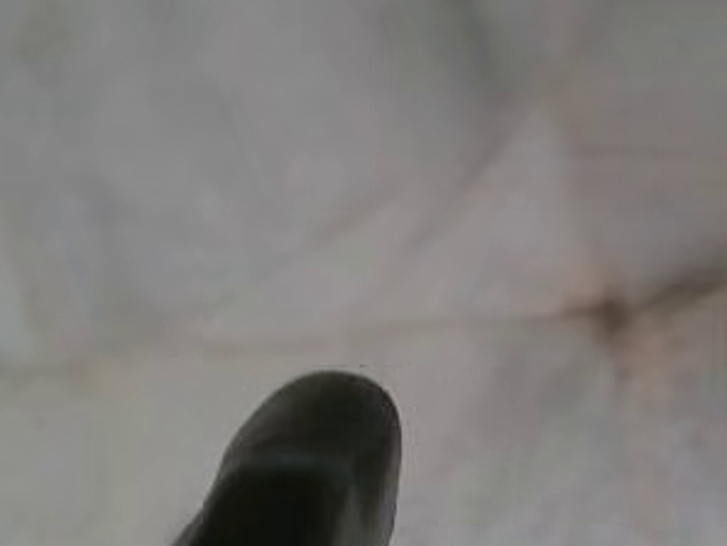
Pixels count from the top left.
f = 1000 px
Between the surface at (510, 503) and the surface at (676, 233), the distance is 7.8 inches.
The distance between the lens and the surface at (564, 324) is 24.0 inches.
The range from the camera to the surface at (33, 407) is 27.7 inches.
